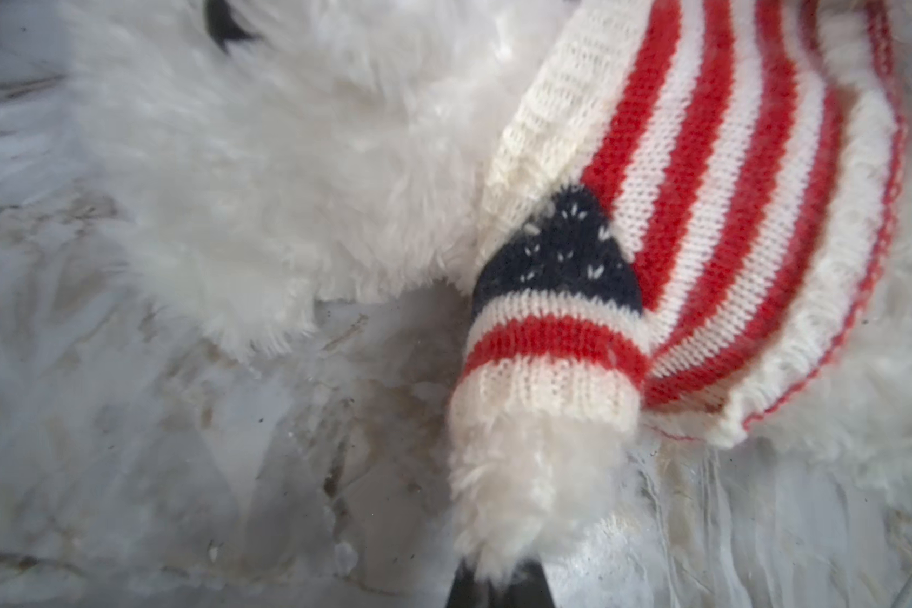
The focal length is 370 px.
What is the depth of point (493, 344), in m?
0.080
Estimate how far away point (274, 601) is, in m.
0.105
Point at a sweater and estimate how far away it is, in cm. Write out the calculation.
Pixel: (693, 174)
Endpoints: (484, 186), (894, 225)
Apparent span = sqrt((894 - 484)**2 + (225 - 186)**2) = 412 px
Real span ~ 9.8 cm
Distance = focal length * real span / apparent span = 370 * 9.8 / 412 = 8.8 cm
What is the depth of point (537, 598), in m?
0.065
